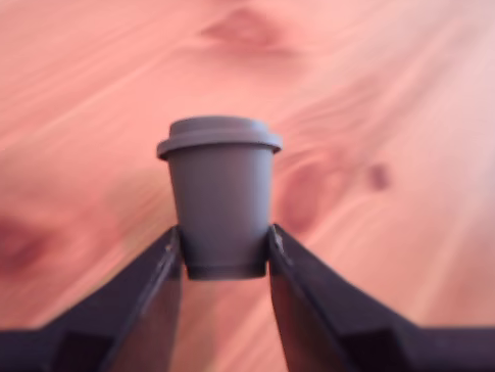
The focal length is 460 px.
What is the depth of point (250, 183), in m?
0.114
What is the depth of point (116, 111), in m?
0.164
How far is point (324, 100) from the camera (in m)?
0.205
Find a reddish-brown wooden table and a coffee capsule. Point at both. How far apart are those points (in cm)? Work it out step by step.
Reddish-brown wooden table: pixel (80, 11), depth ≈ 17.6 cm
Coffee capsule: pixel (220, 196), depth ≈ 11.3 cm
Difference in the image plane ≈ 8.1 cm
Depth difference = 17.6 - 11.3 = 6.3 cm
Distance = sqrt(difference in the image plane^2 + depth difference^2) = sqrt(8.1^2 + 6.3^2) = 10.3 cm
